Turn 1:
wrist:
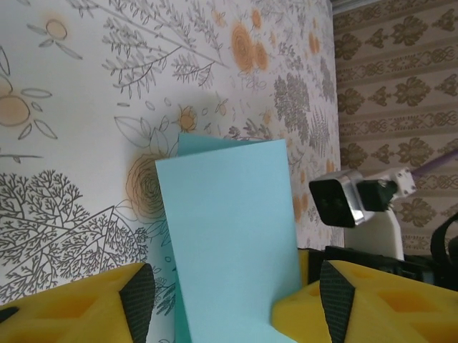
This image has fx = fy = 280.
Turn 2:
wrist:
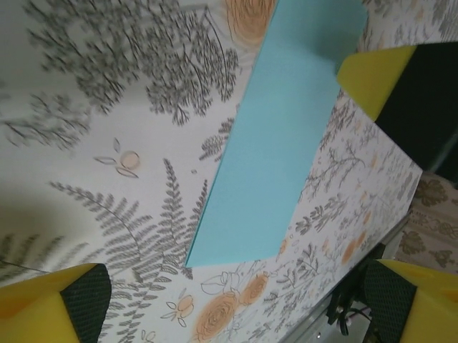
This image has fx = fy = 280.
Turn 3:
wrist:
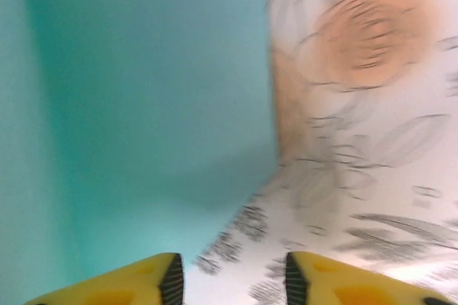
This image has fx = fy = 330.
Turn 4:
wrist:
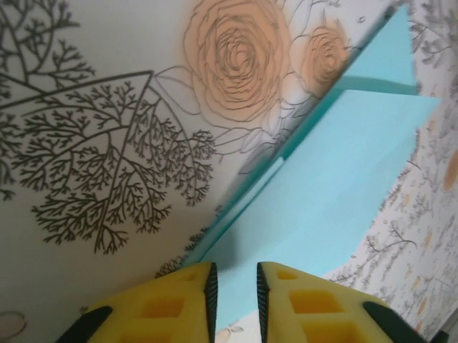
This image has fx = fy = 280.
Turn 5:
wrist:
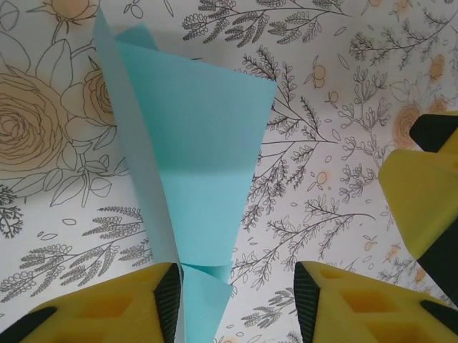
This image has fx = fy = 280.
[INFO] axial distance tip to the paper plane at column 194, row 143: 6.4 centimeters
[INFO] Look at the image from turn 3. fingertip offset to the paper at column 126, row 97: left: 3.7 centimeters, up: 3.9 centimeters and forward: 3.9 centimeters
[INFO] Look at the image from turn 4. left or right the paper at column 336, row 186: right
